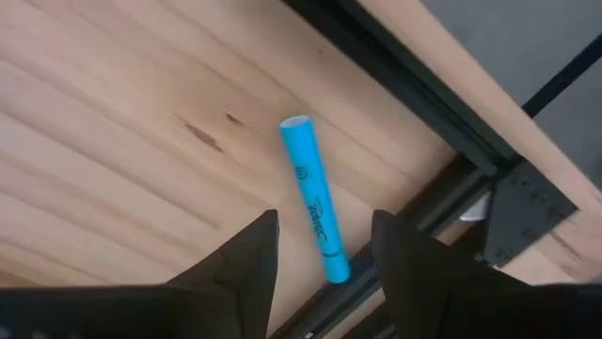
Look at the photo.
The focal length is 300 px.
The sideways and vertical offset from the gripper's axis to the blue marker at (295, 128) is 0.5 inches to the left and 0.8 inches up.
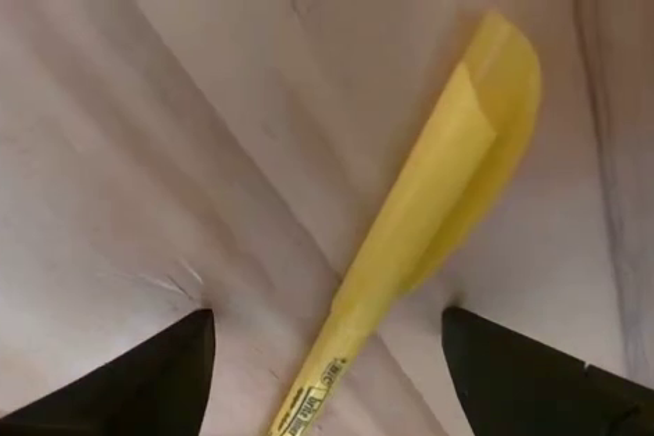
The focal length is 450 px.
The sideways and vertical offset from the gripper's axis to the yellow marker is 0.7 inches to the right and 1.9 inches up.
